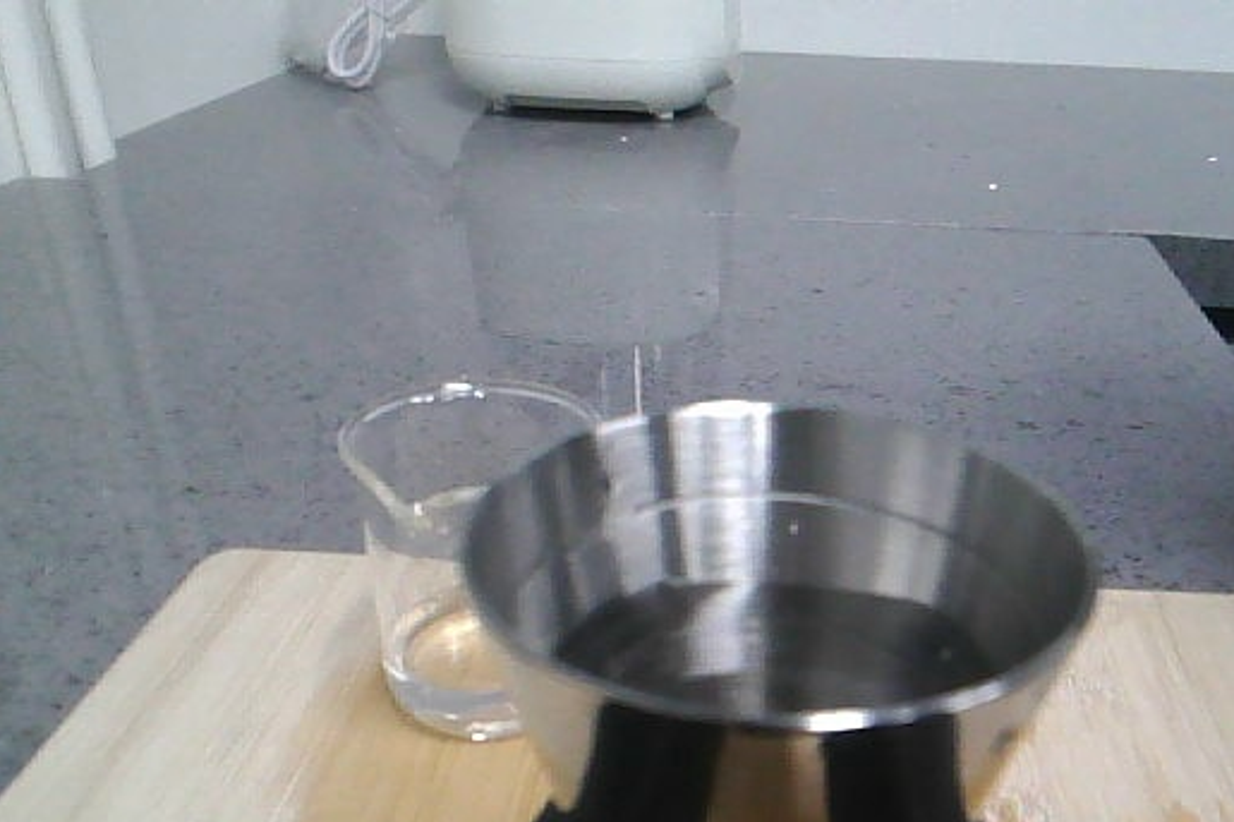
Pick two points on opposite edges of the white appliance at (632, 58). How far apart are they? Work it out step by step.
True size ≈ 20.3 cm
Endpoints: (451, 58), (734, 58)
Apparent size = 734 - 451 = 283 px
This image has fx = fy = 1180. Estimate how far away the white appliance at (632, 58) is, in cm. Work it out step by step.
Depth = focal length · true size / apparent size = 1180 · 20.3 / 283 = 84.6 cm
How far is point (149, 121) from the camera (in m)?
0.785
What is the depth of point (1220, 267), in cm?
66.3
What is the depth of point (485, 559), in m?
0.090
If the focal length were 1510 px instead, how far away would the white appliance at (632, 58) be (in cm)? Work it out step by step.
Depth = focal length · true size / apparent size = 1510 · 20.3 / 283 = 108.3 cm
